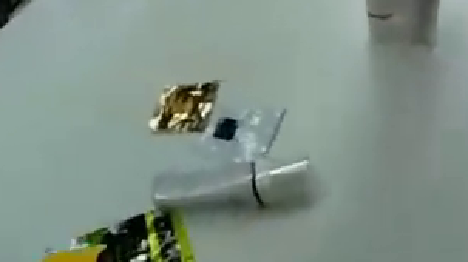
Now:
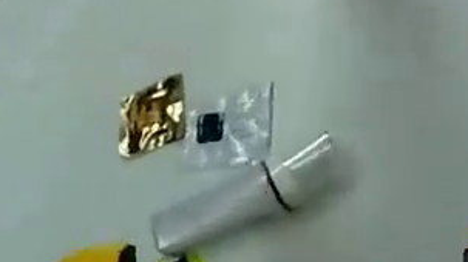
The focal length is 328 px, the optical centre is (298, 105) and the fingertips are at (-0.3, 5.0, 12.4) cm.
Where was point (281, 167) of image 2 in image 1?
[266, 173]
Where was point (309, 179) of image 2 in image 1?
[284, 187]
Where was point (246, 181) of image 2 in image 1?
[236, 173]
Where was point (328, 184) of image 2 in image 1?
[298, 195]
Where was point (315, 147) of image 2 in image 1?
[297, 166]
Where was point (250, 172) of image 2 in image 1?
[242, 168]
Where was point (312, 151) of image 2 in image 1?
[293, 169]
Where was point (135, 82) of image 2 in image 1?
[180, 77]
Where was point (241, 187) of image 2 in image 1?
[231, 177]
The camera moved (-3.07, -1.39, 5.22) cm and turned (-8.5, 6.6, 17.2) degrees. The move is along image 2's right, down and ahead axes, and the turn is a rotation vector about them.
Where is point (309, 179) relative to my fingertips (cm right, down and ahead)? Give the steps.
Same point in image 1: (284, 187)
Lens distortion: small
Without the rotation = (284, 187) rotated by (8.5, -6.6, -17.2) degrees = (265, 144)
Shift in x = 265 - 309 = -44 px
Pixels from centre = 265 - 298 = -33 px
Depth = (focal length × move right - pixels from centre × move ahead) / shift = (328 × (-3.07) - (-33) × 5.22) / (-44) = (-1006.96 - (-172.26)) / (-44) = -834.7 / (-44) = 19.0 cm
Right of the camera = (x - centre x) × depth / focal length = (309 - 298) × 19.0 / 328 = 0.6 cm
Down from the camera = (y - centre y) × depth / focal length = (179 - 105) × 19.0 / 328 = 4.3 cm
From the fingertips = (right, down, depth) - fingertips = (0.6, 4.3, 19.0) - (-0.3, 5.0, 12.4) = (0.9, -0.7, 6.6) cm
Is that point where the fingertips would close? no
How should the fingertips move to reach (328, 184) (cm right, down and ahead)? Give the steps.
Same point in image 1: (298, 195)
Lens distortion: small
Without the rotation = (298, 195) rotated by (8.5, -6.6, -17.2) degrees = (280, 147)
Shift in x = 280 - 328 = -48 px
Pixels from centre = 280 - 298 = -18 px
Depth = (focal length × move right - pixels from centre × move ahead) / shift = (328 × (-3.07) - (-18) × 5.22) / (-48) = (-1006.96 - (-93.96)) / (-48) = -913 / (-48) = 19.0 cm
Right of the camera = (x - centre x) × depth / focal length = (328 - 298) × 19.0 / 328 = 1.7 cm
Down from the camera = (y - centre y) × depth / focal length = (184 - 105) × 19.0 / 328 = 4.6 cm
From the fingertips = (right, down, depth) - fingertips = (1.7, 4.6, 19.0) - (-0.3, 5.0, 12.4) = (2.0, -0.4, 6.6) cm
Is that point where the fingertips would close? no
